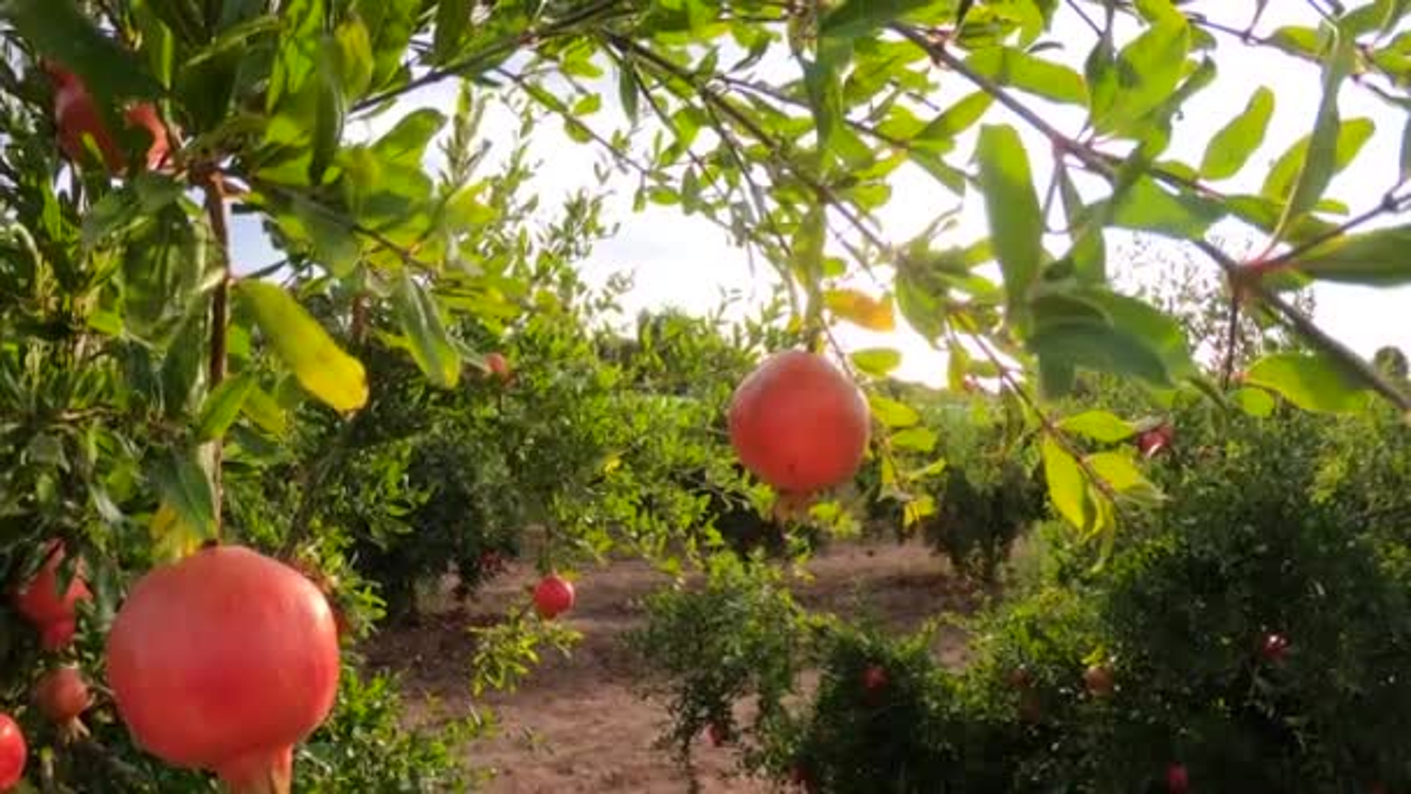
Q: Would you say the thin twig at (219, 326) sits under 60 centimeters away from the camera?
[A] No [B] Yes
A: A
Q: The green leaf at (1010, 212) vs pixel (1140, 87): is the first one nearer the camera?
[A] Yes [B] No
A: A
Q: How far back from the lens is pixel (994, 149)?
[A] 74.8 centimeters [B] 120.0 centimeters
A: A
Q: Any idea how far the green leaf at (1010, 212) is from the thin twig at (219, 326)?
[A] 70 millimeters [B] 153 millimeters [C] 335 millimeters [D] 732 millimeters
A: C
